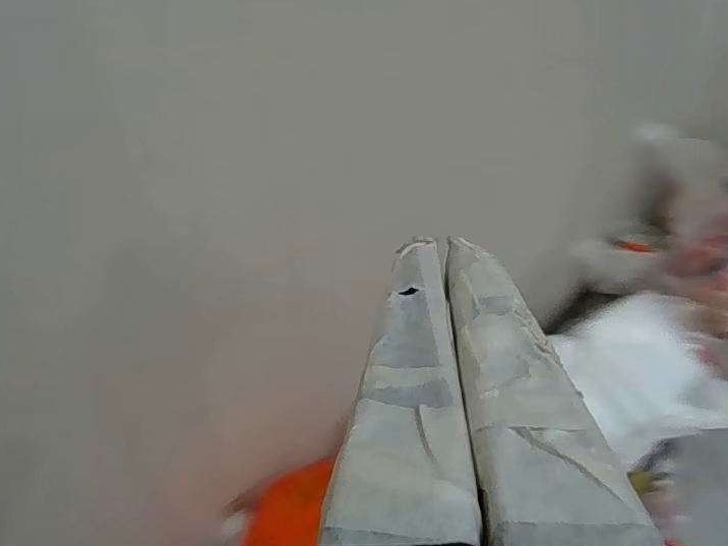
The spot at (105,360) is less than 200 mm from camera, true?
nope
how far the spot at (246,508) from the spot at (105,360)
approximately 254 mm
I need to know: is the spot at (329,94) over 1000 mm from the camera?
nope
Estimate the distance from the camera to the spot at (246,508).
approximately 608 mm
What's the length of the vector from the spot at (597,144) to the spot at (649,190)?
approximately 292 mm
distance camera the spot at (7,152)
approximately 328 mm
